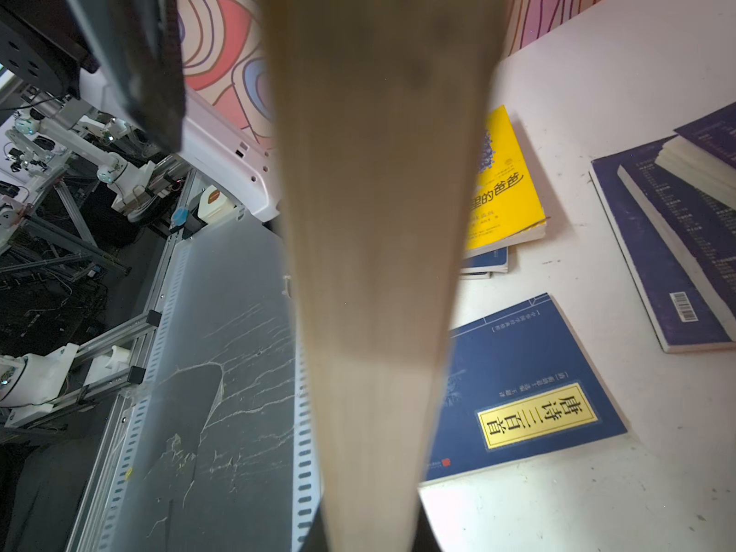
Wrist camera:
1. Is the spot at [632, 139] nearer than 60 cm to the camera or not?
Yes.
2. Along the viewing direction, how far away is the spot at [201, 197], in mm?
About 858 mm from the camera.
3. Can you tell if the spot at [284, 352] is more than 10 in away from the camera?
Yes.
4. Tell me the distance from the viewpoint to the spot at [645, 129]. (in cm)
It's about 35.6 cm away.
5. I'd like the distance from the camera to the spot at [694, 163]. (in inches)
Its depth is about 10.9 in.
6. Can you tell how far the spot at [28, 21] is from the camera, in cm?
About 23.3 cm from the camera.
